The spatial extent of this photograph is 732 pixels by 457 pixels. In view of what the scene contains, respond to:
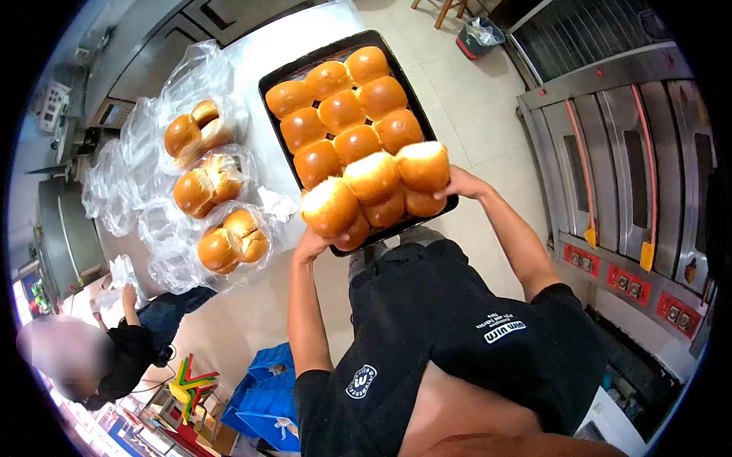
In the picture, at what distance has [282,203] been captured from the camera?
0.669 metres

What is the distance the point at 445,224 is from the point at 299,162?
0.936m

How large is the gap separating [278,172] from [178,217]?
1.337ft

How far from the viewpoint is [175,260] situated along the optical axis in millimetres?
673

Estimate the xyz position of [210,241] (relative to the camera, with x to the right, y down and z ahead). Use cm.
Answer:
(-41.4, 4.0, 52.0)

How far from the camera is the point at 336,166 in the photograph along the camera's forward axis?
0.574 metres

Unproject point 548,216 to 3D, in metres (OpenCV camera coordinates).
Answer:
(1.375, -0.070, 1.368)

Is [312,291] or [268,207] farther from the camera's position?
[268,207]

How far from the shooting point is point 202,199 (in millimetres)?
522

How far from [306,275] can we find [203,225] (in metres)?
0.357

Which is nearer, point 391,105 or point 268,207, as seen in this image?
point 391,105

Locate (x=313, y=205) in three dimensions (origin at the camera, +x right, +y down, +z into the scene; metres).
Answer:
(-0.107, -0.042, 0.468)

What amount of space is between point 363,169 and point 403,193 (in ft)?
0.470

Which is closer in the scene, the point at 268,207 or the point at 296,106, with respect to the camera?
the point at 296,106

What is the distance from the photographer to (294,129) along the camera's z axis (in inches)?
21.40

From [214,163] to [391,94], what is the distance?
512 mm

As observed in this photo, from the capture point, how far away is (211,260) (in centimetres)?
51.6

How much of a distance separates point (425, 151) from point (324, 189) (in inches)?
8.83

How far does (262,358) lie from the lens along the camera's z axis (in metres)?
1.495

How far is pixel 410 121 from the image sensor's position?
559mm

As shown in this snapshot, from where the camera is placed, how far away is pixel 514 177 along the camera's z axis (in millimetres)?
1331
